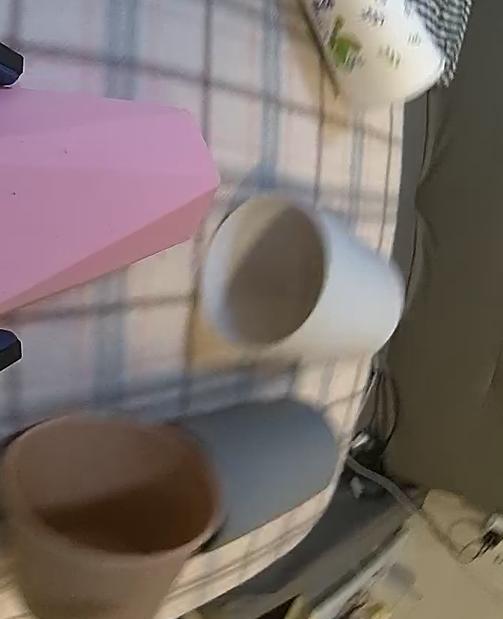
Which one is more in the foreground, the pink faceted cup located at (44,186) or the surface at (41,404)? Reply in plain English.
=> The pink faceted cup located at (44,186) is closer.
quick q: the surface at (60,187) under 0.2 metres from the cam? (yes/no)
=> yes
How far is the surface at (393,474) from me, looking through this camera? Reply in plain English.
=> 0.965 metres from the camera.
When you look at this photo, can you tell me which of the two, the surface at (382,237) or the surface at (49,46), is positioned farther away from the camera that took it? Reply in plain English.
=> The surface at (382,237) is more distant.
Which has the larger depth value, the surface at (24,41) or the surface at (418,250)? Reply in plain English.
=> The surface at (418,250) is farther.
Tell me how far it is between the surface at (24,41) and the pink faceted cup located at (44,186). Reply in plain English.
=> ~0.086 metres
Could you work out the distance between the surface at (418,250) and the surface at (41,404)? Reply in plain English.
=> Best guess: 0.826 metres.
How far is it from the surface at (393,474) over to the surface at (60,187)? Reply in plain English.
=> Best guess: 1.030 metres.
